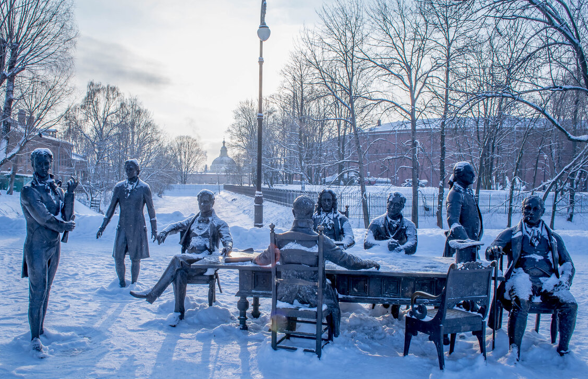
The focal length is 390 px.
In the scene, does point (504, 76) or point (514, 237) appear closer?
point (514, 237)

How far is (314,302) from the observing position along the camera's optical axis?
12.8ft

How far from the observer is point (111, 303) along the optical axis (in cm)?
561

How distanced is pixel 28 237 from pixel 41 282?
1.56ft

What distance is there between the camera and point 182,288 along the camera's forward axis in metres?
4.92

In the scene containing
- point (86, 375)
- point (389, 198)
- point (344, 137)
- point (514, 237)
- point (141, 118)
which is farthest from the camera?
point (141, 118)

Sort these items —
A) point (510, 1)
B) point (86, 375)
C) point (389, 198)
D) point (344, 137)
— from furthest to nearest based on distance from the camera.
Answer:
1. point (344, 137)
2. point (510, 1)
3. point (389, 198)
4. point (86, 375)

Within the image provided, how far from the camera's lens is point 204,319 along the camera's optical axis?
492 centimetres

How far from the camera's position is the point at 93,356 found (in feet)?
12.7

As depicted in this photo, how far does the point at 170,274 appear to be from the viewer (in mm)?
4846

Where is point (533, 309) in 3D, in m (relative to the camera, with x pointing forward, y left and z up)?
(4.03, -2.45, -1.23)

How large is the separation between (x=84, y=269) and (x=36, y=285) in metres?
4.32

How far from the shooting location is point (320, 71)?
15667mm

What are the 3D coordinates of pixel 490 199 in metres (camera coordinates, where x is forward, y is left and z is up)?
(22.87, -11.44, -0.59)

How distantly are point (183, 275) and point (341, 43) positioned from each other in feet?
42.1

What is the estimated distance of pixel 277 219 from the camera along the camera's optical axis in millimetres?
19456

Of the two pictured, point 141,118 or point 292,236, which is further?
point 141,118

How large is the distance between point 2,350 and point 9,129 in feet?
54.3

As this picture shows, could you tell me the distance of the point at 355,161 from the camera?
15755mm

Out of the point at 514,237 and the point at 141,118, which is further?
the point at 141,118

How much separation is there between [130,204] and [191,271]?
6.60 ft

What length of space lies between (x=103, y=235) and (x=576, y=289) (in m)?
11.8

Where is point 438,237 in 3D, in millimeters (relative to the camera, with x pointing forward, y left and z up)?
(11136, -4086, -1359)
